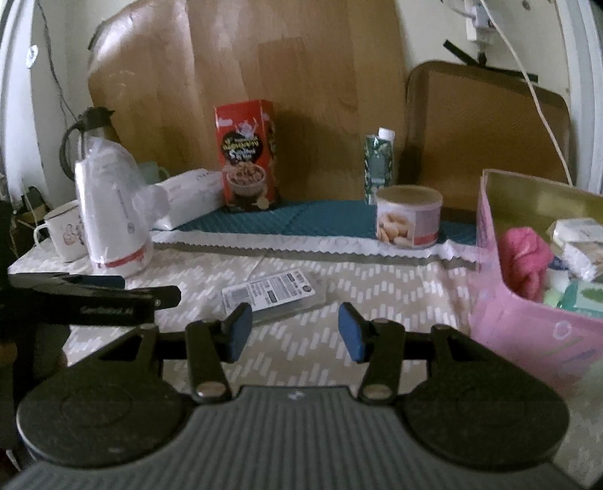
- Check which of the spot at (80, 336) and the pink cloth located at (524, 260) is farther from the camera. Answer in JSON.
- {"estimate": "spot at (80, 336)"}
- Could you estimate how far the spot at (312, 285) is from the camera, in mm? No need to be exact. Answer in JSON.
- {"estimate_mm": 254}
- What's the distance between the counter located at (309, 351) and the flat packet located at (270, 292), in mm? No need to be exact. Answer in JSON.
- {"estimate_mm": 68}
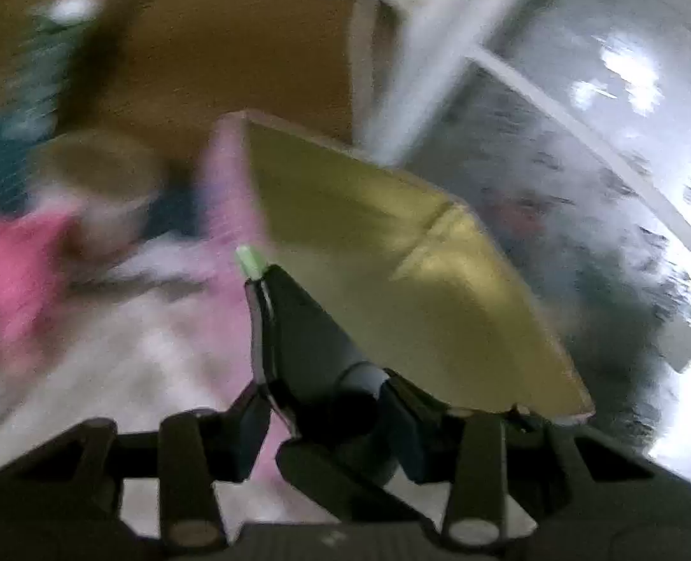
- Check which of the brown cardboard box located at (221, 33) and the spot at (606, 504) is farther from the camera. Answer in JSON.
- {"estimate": "brown cardboard box located at (221, 33)"}
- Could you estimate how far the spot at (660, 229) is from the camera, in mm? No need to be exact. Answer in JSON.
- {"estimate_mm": 452}
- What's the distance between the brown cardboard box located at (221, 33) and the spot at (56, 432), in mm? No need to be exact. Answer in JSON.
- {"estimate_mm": 405}
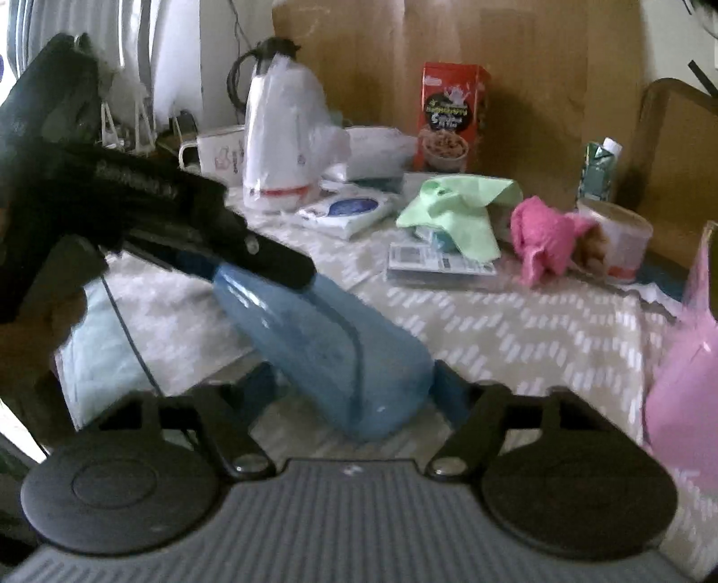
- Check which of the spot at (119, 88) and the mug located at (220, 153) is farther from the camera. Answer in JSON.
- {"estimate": "spot at (119, 88)"}
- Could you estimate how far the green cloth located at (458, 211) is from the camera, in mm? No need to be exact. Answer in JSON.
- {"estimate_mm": 252}
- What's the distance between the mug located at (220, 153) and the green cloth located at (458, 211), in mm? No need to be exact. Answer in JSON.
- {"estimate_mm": 343}
